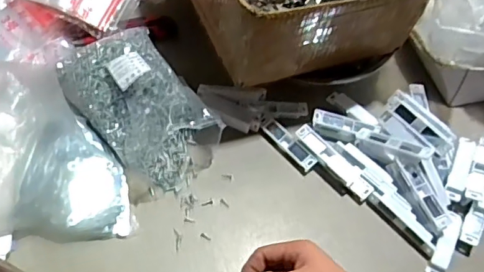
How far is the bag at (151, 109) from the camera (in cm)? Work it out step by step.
Edges: (80, 47), (188, 180)
Real span ≈ 22.2 cm
Apparent span = √((188 - 80)² + (180 - 47)²) = 171 px
Focal length ≈ 500 px
Depth = focal length · real span / apparent span = 500 · 22.2 / 171 = 64.9 cm
